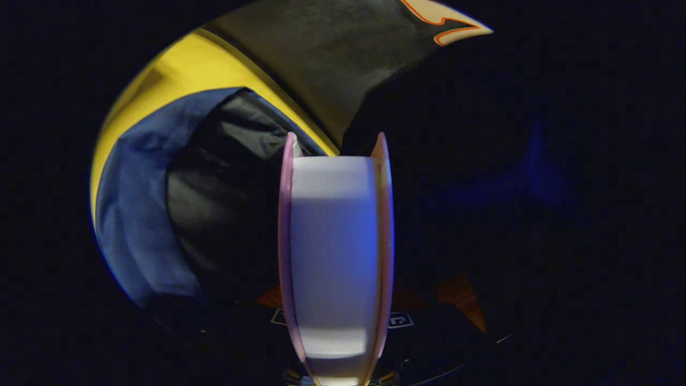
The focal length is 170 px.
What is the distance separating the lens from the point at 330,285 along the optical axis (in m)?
0.064

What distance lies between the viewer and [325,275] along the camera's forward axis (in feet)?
0.212

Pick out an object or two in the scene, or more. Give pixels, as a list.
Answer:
- book (335,241)
- blue schoolbag (128,203)

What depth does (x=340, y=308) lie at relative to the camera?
62mm

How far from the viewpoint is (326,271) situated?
0.065 meters

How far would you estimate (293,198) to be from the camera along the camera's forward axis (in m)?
0.071

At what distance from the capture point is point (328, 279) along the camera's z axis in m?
0.064

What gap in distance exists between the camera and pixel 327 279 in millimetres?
64
